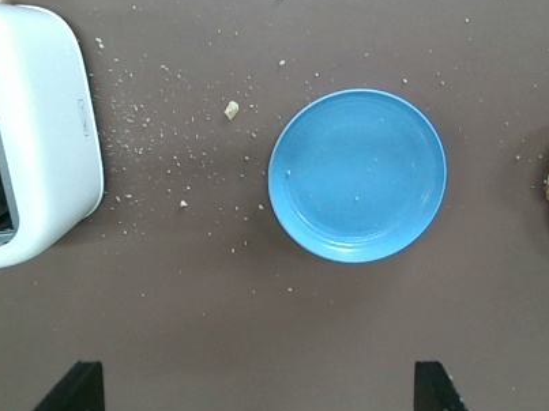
Splitting the photo down the middle, which half would be wrong to throw away if the part of the blue plate seen at x=358, y=168 is needed, left or right?
Answer:
right
Would turning the camera right swing it toward or away from the blue plate seen at x=358, y=168?
Answer:
toward
